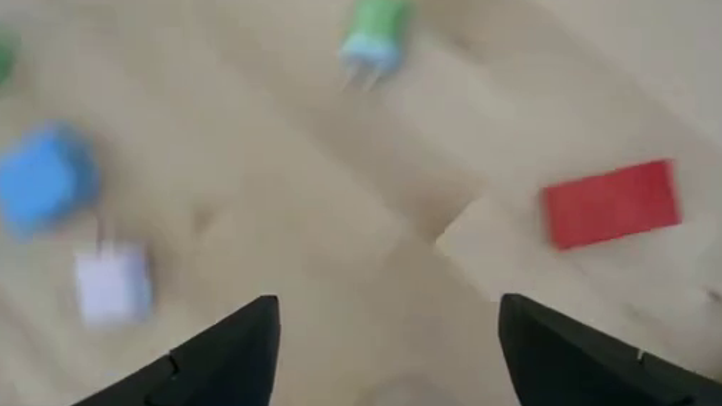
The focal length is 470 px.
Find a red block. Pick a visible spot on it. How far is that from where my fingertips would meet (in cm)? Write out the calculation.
Where the fingertips would meet: at (396, 314), depth ~ 10.9 cm
Red block: at (609, 203), depth ~ 24.5 cm
Ahead = object depth - fingertip depth = 24.5 - 10.9 = 13.6 cm
Right of the fingertips ~ 12.7 cm
Down from the fingertips ~ -3.5 cm
Total distance = sqrt(ahead**2 + right**2 + down**2) = sqrt(13.6**2 + 12.7**2 + (-3.5)**2) = 18.9 cm
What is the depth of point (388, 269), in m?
0.283
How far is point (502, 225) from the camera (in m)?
0.269
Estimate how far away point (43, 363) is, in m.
0.335
